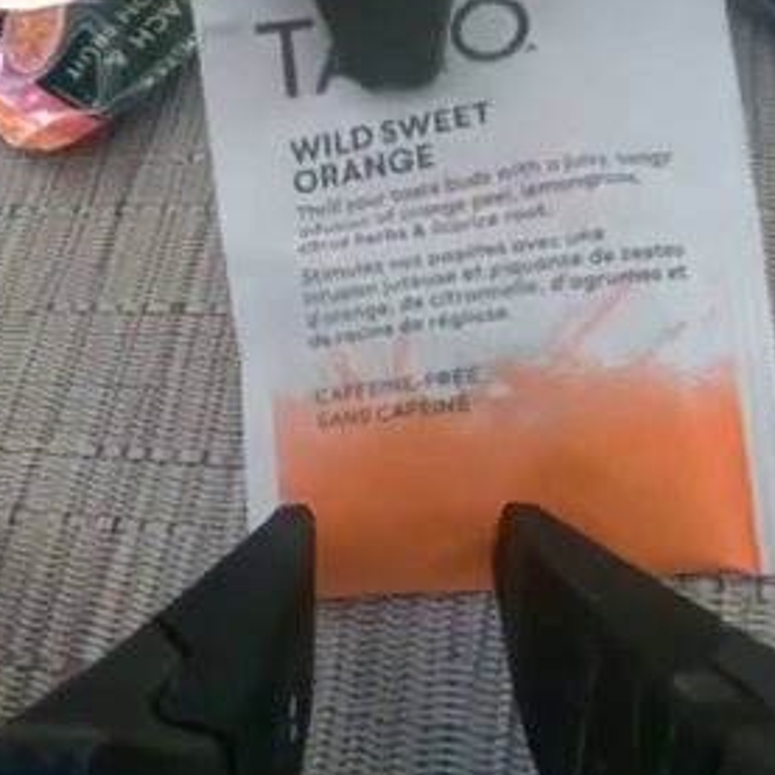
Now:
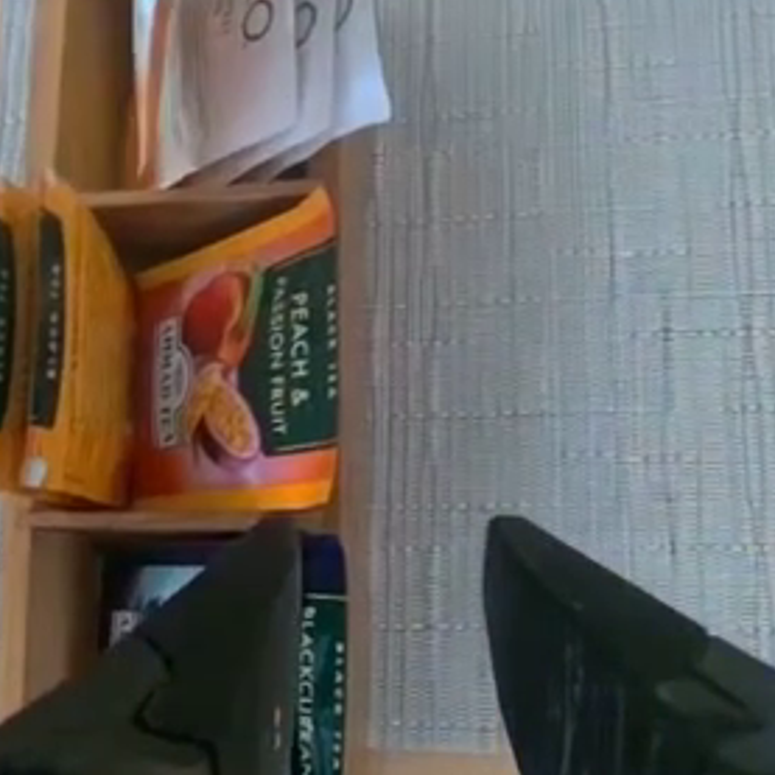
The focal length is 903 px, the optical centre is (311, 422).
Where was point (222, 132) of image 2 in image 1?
out of view
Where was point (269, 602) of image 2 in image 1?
on the gripper
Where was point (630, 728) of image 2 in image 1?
on the gripper
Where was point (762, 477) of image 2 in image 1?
out of view
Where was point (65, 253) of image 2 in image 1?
out of view
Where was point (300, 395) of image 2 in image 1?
moved
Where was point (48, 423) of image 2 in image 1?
out of view
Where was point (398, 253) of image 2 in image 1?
out of view
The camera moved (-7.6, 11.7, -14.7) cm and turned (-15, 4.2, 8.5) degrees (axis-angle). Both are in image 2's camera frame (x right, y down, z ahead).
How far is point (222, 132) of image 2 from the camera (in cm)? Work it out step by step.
In image 1: out of view, so can't triangulate
Estimated depth: about 21.0 cm
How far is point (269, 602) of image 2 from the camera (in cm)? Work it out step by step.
In image 1: it moves with the camera, so can't triangulate
Estimated depth: about 8.1 cm
